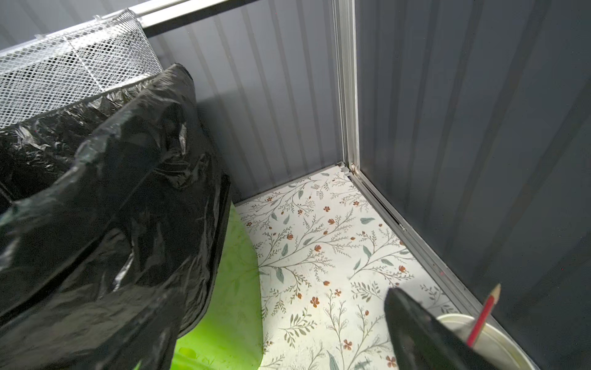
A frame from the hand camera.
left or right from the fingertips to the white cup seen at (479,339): right
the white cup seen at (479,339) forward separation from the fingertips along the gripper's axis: 0.071 m
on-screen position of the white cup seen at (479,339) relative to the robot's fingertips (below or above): below
